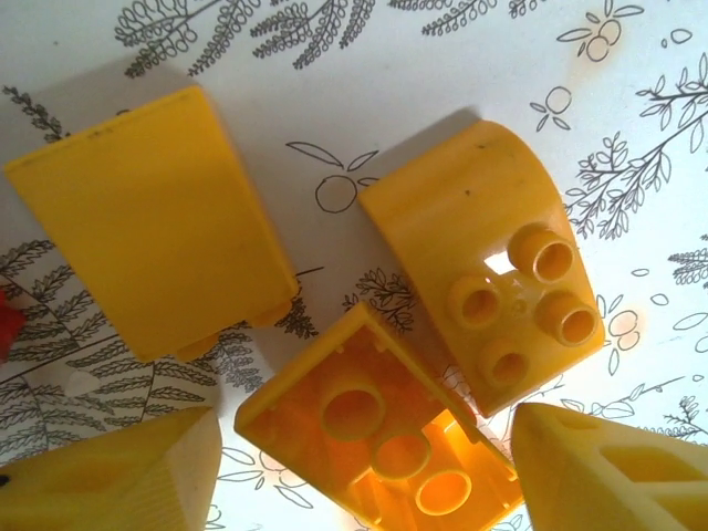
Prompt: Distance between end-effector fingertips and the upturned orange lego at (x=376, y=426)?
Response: Approximately 1.1 cm

